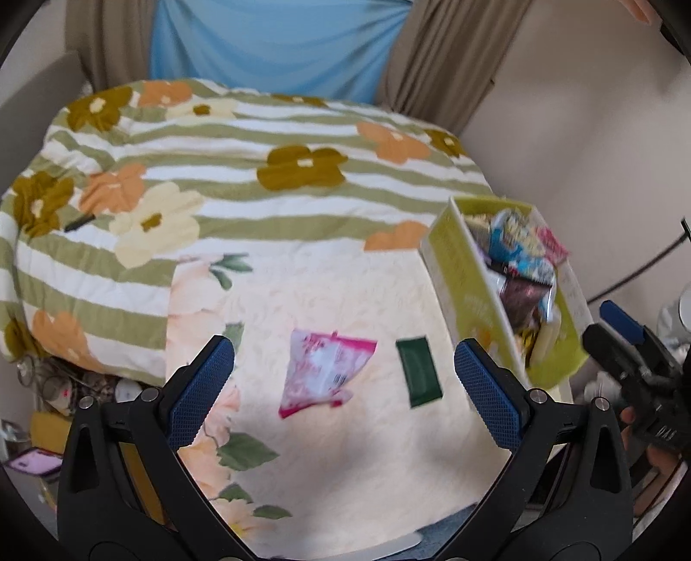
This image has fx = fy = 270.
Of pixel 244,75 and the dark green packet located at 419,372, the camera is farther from pixel 244,75.
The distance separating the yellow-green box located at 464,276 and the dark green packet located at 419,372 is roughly 15.4 centimeters.
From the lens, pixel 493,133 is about 118.4 centimeters away.
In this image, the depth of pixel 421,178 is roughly 94.8 centimeters.
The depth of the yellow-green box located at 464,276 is 35.7 centimeters.
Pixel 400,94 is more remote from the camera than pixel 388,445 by 91.4 centimeters.
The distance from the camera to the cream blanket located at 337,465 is 26.1 centimeters.
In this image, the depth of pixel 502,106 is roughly 109.0 centimeters.
